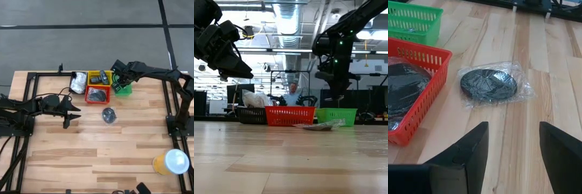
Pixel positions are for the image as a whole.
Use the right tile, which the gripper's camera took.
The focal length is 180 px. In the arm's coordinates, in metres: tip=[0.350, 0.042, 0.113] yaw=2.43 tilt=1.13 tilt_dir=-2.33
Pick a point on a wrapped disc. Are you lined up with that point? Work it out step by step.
Wrapped disc: at (395, 85)
Where the gripper would land, going straight down: (498, 192)
Gap right in the image ≈ -0.150 m
Gap up in the image ≈ 0.119 m
Image right, in the arm's axes = (cos(yaw), sin(yaw)) = (cos(2.43), sin(2.43)) = (-0.757, 0.653)
Image up, in the arm's axes = (-sin(yaw), cos(yaw)) = (-0.653, -0.757)
Move = gap right × image right + gap up × image up = -0.150 × (-0.757, 0.653) + 0.119 × (-0.653, -0.757) = (0.036, -0.188) m
Goal = tip + move = (0.350, 0.042) + (0.036, -0.188) = (0.386, -0.146) m
Length of the move = √(0.036² + (-0.188)²) = 0.191 m
Lined up (within 0.02 m)? 0.191 ≥ 0.02, so no
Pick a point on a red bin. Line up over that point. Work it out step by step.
Red bin: at (419, 116)
Where the gripper would land, going straight down: (498, 192)
Gap right in the image ≈ -0.106 m
Gap up in the image ≈ 0.077 m
Image right, in the arm's axes = (cos(yaw), sin(yaw)) = (cos(2.43), sin(2.43)) = (-0.757, 0.653)
Image up, in the arm's axes = (-sin(yaw), cos(yaw)) = (-0.653, -0.757)
Move = gap right × image right + gap up × image up = -0.106 × (-0.757, 0.653) + 0.077 × (-0.653, -0.757) = (0.030, -0.128) m
Goal = tip + move = (0.350, 0.042) + (0.030, -0.128) = (0.380, -0.086) m
Length of the move = √(0.030² + (-0.128)²) = 0.131 m
Lined up already (within 0.02 m)? 0.131 ≥ 0.02, so no
